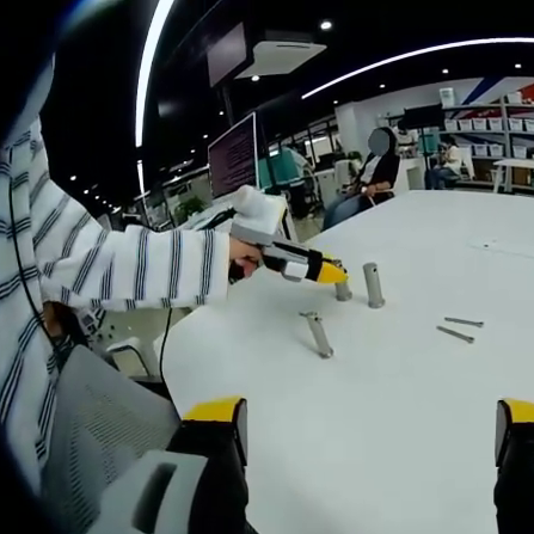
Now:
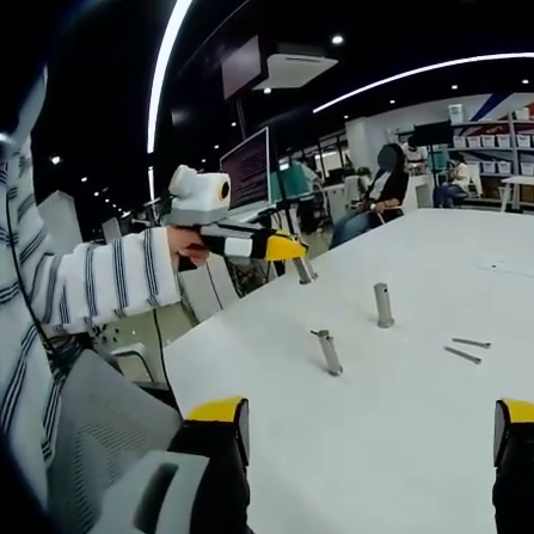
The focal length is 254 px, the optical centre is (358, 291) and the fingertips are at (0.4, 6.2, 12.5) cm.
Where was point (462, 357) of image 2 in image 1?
[454, 337]
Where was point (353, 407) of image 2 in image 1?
[344, 390]
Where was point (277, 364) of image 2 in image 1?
[268, 349]
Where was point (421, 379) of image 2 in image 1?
[413, 360]
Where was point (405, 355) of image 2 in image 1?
[396, 335]
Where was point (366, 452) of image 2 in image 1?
[359, 436]
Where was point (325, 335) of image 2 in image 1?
[313, 316]
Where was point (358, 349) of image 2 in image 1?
[349, 330]
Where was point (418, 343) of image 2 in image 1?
[410, 323]
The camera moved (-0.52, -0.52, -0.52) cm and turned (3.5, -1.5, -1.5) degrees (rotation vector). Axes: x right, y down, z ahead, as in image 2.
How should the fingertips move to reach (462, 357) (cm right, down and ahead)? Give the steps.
In image 1: (454, 337)
Lens distortion: small
Corrected for the turn = (454, 337) rotated by (-3.5, 1.5, 1.5) degrees = (462, 356)
Shift in y = 356 - 357 = -1 px, too small to triangulate
Depth by eye ≈ 28.8 cm
Right of the camera ≈ 12.8 cm
Down from the camera ≈ 8.2 cm
From the fingertips = (right, down, depth) - fingertips = (12.8, 8.2, 28.8) - (0.4, 6.2, 12.5) = (12.4, 2.0, 16.3) cm
Is that point where the fingertips would close? no
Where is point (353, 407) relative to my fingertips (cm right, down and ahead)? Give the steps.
In image 1: (344, 390)
Lens distortion: small
Corrected for the turn = (344, 390) rotated by (-3.5, 1.5, 1.5) degrees = (348, 408)
Shift in x = 348 - 353 = -5 px, too small to triangulate
Depth by eye ≈ 25.4 cm
Right of the camera ≈ -0.6 cm
Down from the camera ≈ 12.6 cm
From the fingertips = (right, down, depth) - fingertips = (-0.6, 12.6, 25.4) - (0.4, 6.2, 12.5) = (-1.0, 6.4, 12.9) cm
Is that point where the fingertips would close? no
